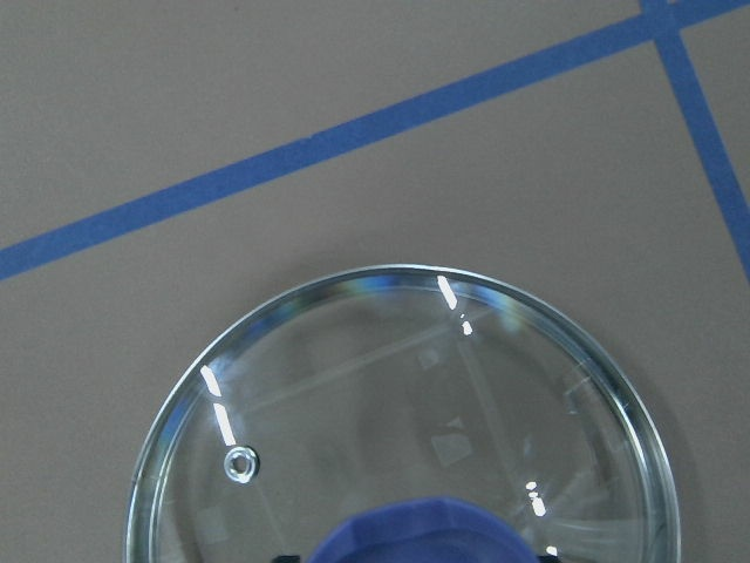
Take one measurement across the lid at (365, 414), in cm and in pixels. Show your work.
Actual size ≈ 16.8 cm
Edge pixels: (159, 414), (646, 414)
Apparent size = 646 - 159 = 487 px
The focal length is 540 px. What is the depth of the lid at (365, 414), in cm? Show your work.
Distance = focal length * actual size / apparent size = 540 * 16.8 / 487 = 18.6 cm
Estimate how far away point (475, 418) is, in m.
0.189
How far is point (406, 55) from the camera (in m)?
0.191
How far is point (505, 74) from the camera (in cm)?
19.2
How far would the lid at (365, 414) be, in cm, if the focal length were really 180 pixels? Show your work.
Distance = focal length * actual size / apparent size = 180 * 16.8 / 487 = 6.2 cm
